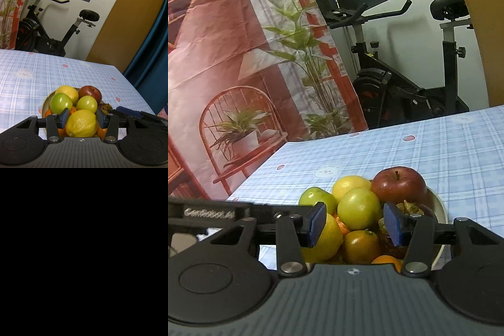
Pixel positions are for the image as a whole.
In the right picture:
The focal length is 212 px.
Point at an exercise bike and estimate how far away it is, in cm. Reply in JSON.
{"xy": [404, 82], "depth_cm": 111.5}
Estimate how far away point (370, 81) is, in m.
1.261
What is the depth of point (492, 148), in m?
0.298
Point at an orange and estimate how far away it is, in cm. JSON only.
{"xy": [361, 245], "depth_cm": 19.4}
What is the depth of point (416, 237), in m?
0.074
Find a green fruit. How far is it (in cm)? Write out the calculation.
Location: (358, 212)
Edges: (357, 187), (360, 230)
Span in the image = sqrt((360 - 357)**2 + (230 - 187)**2) = 43 px
True span ~ 4.6 cm
Distance = focal length * true span / span in the image = 212 * 4.6 / 43 = 22.7 cm
